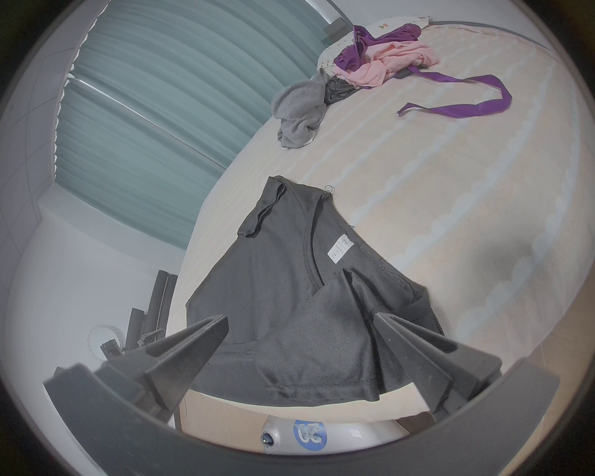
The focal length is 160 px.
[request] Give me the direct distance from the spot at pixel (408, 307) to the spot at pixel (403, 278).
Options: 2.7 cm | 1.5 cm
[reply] 2.7 cm
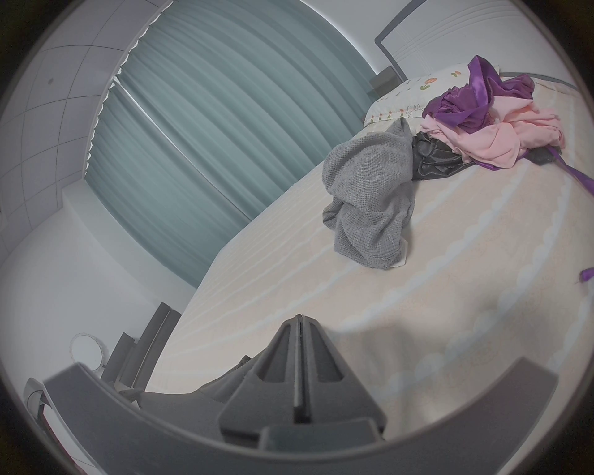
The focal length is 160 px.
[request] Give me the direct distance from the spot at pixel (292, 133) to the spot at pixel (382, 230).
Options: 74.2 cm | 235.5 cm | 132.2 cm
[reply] 132.2 cm
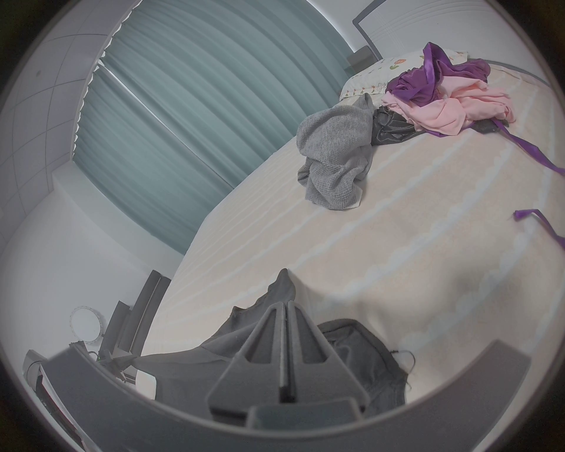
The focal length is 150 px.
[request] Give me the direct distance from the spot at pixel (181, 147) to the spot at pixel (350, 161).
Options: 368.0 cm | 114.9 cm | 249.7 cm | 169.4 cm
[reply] 169.4 cm
